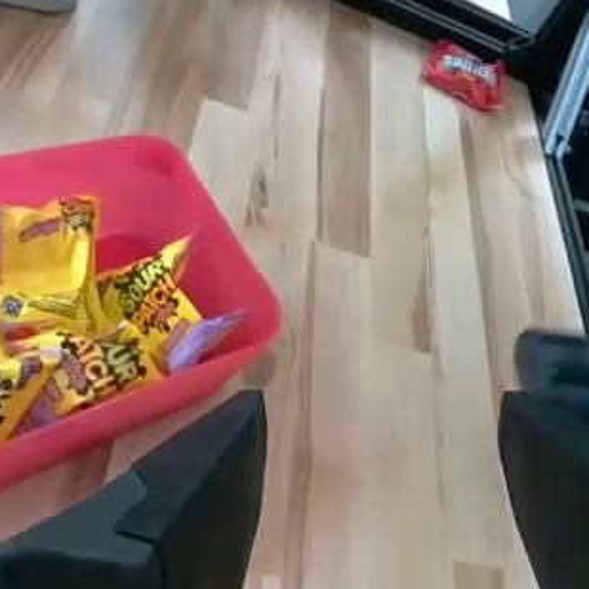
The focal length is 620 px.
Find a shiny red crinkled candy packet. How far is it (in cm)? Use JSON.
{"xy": [458, 73], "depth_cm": 57.9}
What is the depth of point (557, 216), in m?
0.54
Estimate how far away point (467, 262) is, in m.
0.46
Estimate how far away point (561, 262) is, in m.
0.51
